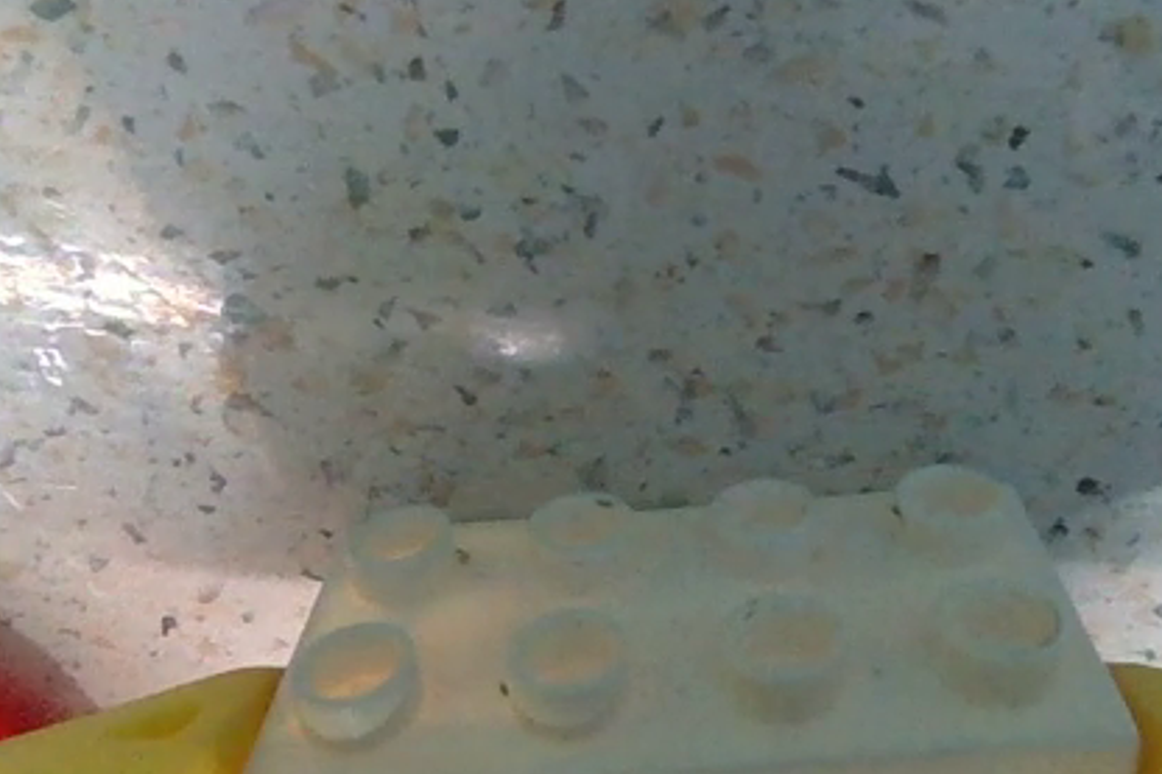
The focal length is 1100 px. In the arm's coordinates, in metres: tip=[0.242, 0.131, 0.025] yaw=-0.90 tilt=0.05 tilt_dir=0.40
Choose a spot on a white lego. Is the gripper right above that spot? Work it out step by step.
White lego: pixel (775, 711)
Going straight down, the gripper lands at: (687, 722)
Offset right in the image ≈ 0.006 m
Offset up in the image ≈ 0.013 m
Image right, in the arm's axes = (cos(yaw), sin(yaw)) = (cos(-0.90), sin(-0.90)) = (0.622, -0.783)
Image up, in the arm's axes = (-sin(yaw), cos(yaw)) = (0.783, 0.622)
Move = offset right × image right + offset up × image up = 0.006 × (0.622, -0.783) + 0.013 × (0.783, 0.622) = (0.014, 0.003) m
New position = tip + move = (0.242, 0.131) + (0.014, 0.003) = (0.256, 0.134) m
Length of the move = √(0.014² + 0.003²) = 0.014 m
Lined up (within 0.02 m)? 0.014 < 0.02, so yes
